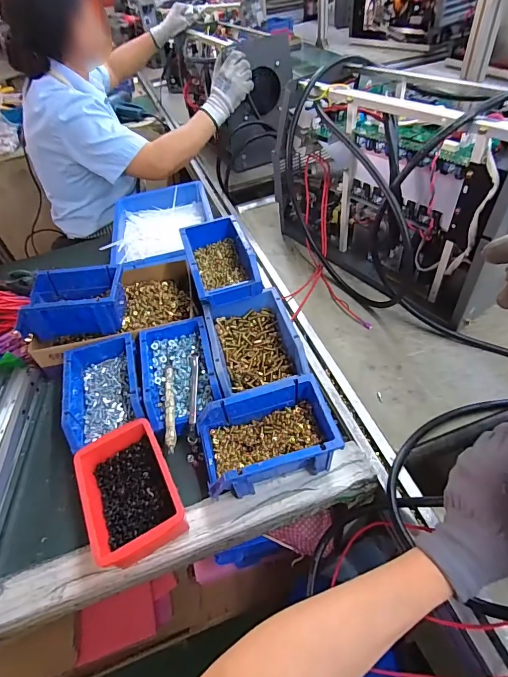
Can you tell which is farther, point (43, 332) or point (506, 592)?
point (43, 332)

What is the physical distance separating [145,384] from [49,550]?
218 millimetres

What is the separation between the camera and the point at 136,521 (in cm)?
43.1

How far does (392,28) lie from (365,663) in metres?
2.473

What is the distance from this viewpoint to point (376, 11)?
188.3 cm

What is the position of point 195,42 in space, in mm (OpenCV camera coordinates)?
(-177, -894, 1139)

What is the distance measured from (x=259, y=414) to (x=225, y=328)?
164 mm

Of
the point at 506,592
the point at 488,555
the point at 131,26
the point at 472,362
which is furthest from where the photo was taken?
the point at 131,26

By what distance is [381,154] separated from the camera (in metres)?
0.605

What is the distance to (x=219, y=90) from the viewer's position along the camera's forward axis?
92.3 cm

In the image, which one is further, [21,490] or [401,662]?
[401,662]

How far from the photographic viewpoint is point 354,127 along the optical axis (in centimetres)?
61.6

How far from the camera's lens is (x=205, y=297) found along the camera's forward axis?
572 millimetres

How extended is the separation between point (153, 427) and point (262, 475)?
0.504 feet

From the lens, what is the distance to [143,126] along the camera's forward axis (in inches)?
59.22

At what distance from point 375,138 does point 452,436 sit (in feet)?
1.527

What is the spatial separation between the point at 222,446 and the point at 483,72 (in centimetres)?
103.2

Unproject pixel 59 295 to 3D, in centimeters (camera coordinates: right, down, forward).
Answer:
(-33.3, -7.5, 64.6)

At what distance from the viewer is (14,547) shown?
45.0cm

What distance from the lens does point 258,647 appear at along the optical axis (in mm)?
299

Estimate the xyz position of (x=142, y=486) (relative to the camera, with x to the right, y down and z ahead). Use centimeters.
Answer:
(-13.8, 18.4, 46.7)

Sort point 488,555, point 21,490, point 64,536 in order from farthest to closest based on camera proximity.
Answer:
point 21,490 > point 64,536 > point 488,555

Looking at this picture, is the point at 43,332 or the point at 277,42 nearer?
the point at 43,332
